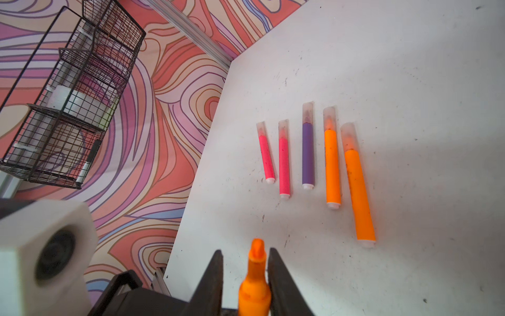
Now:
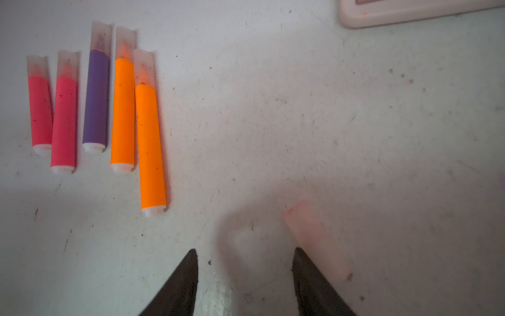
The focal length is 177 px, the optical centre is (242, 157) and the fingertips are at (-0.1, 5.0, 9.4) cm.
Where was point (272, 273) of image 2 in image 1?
out of view
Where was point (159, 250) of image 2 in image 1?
[367, 272]
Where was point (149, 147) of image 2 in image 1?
[361, 196]
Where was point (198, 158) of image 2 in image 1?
[406, 212]
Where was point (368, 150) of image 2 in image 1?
out of view
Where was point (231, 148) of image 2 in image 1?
[447, 212]
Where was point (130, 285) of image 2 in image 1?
[341, 288]
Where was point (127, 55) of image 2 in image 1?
[332, 127]
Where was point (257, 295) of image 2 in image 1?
out of view
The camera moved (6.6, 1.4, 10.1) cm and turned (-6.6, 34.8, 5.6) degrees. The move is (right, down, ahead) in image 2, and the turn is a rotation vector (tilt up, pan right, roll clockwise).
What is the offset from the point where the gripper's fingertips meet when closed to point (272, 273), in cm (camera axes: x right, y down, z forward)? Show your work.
Same point in image 1: out of view, so can't triangulate
Depth by eye ≈ 10.0 cm
Right of the camera ≈ 1.7 cm
Down from the camera ≈ 6.2 cm
Offset = (right, down, depth) - fingertips = (1.7, 6.2, 10.0) - (-0.1, 5.0, 9.4) = (1.8, 1.2, 0.6) cm
Between the fingers? maybe
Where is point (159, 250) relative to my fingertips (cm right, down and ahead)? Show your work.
Same point in image 1: (367, 272)
Lens distortion: small
With the camera's turn undone = (367, 272) rotated by (6.6, -34.8, -5.6) degrees = (247, 222)
Shift in x = 247 - 159 = 88 px
Pixels from centre = 247 - 242 = 5 px
Depth = (focal length * move right - pixels from centre * move ahead) / shift = (177 * 6.6 - 5 * 10.1) / 88 = (1168.2 - 50.5) / 88 = 1117.7 / 88 = 12.7 cm
Right of the camera ≈ -5.9 cm
Down from the camera ≈ 6.3 cm
Offset = (right, down, depth) - fingertips = (-5.9, 6.3, 12.7) - (-0.1, 5.0, 9.4) = (-5.8, 1.3, 3.3) cm
Between the fingers? no
